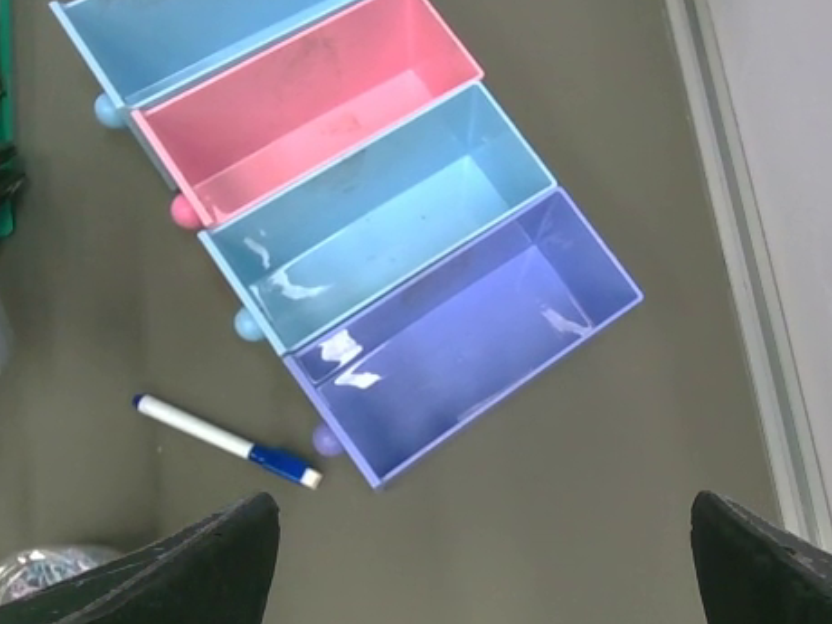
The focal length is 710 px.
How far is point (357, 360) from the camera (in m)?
0.40
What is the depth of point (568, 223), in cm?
38.3
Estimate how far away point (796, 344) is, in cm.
48.4
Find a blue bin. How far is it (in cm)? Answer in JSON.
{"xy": [333, 241], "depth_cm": 42.3}
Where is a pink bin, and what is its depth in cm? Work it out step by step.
Location: (313, 96)
Opposite edges: (171, 171), (442, 20)
Span in pixels = sqrt((442 - 171)**2 + (171 - 20)**2) = 310 px
Physical span ~ 17.4 cm
Depth = focal length * physical span / span in pixels = 710 * 17.4 / 310 = 39.9 cm
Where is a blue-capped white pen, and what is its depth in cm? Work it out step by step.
Location: (277, 462)
Opposite edges: (134, 397), (319, 480)
Span in pixels = sqrt((319 - 134)**2 + (480 - 397)**2) = 203 px
Physical span ~ 11.3 cm
Depth = focal length * physical span / span in pixels = 710 * 11.3 / 203 = 39.5 cm
